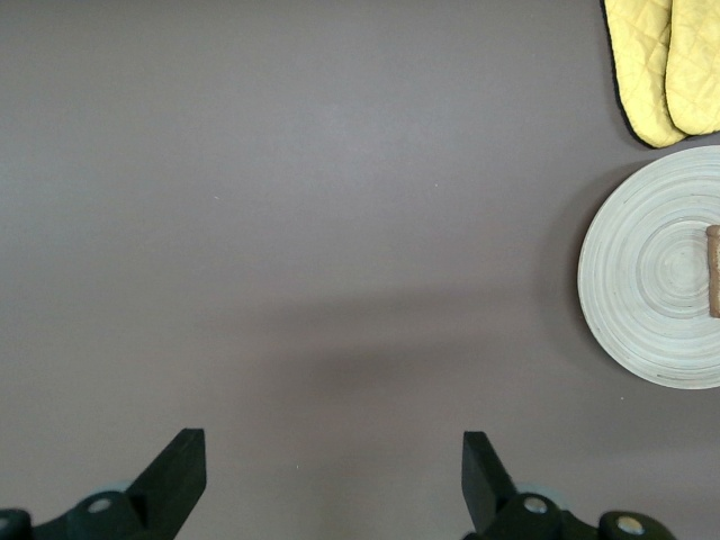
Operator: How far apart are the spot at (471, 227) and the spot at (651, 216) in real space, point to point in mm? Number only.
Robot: 217
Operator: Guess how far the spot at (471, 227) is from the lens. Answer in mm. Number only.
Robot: 556
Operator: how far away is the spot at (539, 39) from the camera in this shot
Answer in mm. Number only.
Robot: 521
